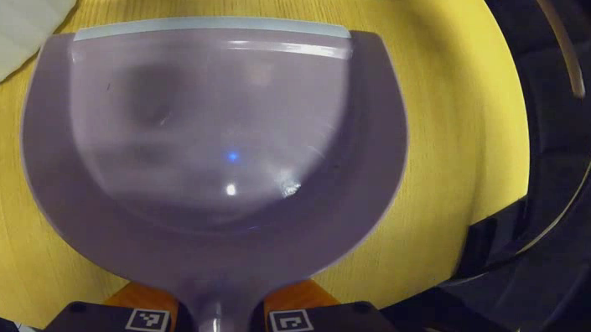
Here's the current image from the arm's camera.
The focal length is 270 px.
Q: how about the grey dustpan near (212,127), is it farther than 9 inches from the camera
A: No.
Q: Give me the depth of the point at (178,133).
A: Approx. 5.2 inches.
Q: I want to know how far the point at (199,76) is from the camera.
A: Approx. 5.1 inches.
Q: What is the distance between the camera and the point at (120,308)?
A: Approx. 2.6 inches.
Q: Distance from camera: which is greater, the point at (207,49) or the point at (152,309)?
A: The point at (207,49).
